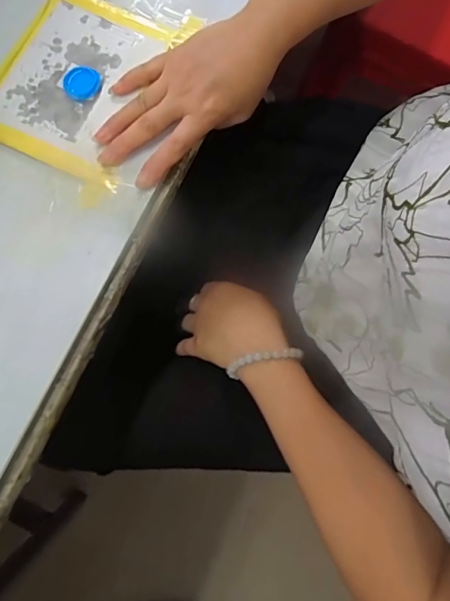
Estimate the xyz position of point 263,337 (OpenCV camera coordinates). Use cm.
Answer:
(3.4, 2.0, 37.2)

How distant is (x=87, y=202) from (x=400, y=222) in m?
0.232

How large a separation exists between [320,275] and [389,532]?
0.177 metres

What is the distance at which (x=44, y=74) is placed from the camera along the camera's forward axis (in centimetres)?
32.7

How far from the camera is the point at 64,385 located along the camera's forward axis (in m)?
0.335

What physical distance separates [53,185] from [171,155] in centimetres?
9.5

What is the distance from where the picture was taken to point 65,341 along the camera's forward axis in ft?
1.091

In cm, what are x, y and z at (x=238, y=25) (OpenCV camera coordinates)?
(0.9, -21.7, 28.5)

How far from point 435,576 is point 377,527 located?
1.60 inches

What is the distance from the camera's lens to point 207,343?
0.406 metres

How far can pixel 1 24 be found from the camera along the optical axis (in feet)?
1.106

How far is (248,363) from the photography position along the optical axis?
364 millimetres

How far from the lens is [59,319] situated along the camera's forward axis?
33.4cm

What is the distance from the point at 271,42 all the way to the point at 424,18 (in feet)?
1.261

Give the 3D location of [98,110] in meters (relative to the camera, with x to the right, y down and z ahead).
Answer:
(-0.102, -0.159, 0.322)

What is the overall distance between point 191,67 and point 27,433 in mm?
285

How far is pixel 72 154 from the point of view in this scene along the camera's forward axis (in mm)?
322

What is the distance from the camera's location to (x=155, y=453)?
0.505 meters
